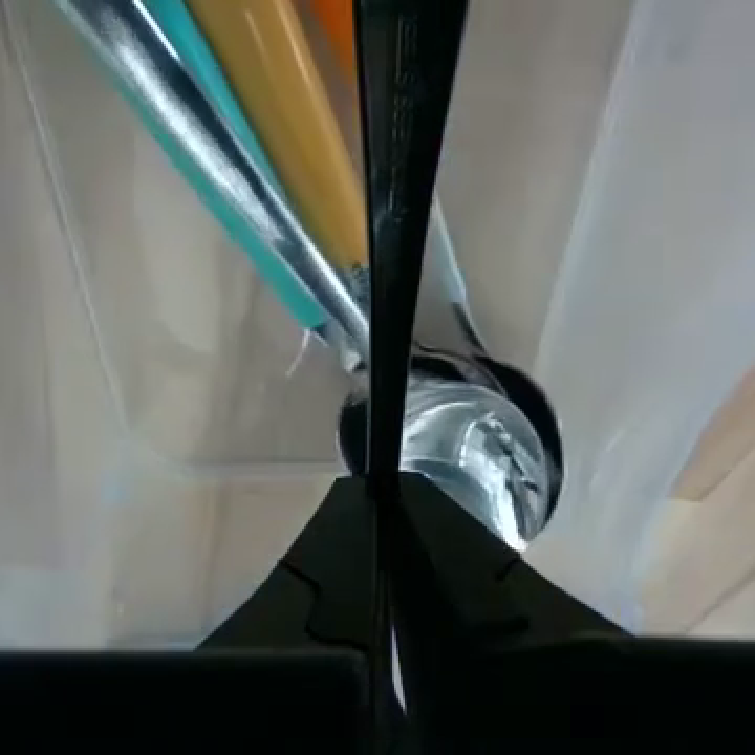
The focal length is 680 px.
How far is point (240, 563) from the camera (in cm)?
25.6
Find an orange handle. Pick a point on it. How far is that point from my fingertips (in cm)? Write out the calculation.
Where the fingertips would meet: at (371, 502), depth ≈ 11.0 cm
Orange handle: at (332, 206), depth ≈ 14.9 cm
Forward = object depth − fingertip depth = 14.9 − 11.0 = 3.9 cm
Right of the fingertips ≈ -0.5 cm
Down from the fingertips ≈ -5.8 cm
Distance = √(forward² + right² + down²) = √(3.9² + (-0.5)² + (-5.8)²) = 7.0 cm
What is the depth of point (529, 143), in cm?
14.7
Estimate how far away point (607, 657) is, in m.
0.038
